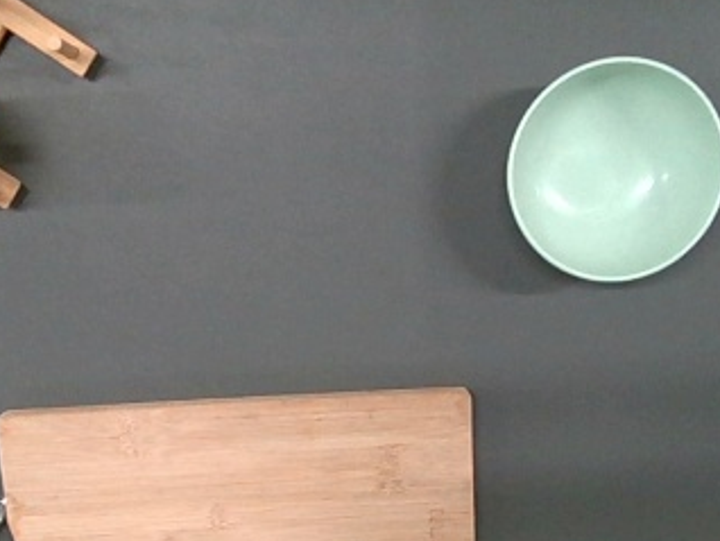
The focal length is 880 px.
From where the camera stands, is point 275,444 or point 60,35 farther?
point 275,444

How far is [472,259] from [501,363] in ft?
0.250

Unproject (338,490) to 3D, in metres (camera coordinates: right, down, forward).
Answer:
(-0.015, 0.154, 0.605)

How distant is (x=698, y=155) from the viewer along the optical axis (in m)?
0.567

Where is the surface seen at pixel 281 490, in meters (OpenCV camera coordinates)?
(-0.055, 0.154, 0.603)

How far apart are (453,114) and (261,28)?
0.138 meters

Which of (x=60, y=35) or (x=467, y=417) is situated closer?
(x=60, y=35)

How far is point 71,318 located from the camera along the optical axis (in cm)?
59.4

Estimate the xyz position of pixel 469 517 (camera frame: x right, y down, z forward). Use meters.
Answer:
(0.077, 0.174, 0.613)

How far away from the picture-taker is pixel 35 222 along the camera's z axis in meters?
0.586

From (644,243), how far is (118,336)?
355 mm

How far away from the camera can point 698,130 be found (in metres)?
0.561

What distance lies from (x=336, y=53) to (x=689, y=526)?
418 mm

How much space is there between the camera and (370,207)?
0.598 metres

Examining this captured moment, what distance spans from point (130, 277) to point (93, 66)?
0.140 metres

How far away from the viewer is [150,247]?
592 millimetres

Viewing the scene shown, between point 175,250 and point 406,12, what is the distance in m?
0.217

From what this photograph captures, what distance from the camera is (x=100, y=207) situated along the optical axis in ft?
1.926

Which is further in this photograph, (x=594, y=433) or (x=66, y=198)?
(x=594, y=433)

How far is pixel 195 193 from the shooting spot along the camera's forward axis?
0.590 meters

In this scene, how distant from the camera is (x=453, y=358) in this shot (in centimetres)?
61.3
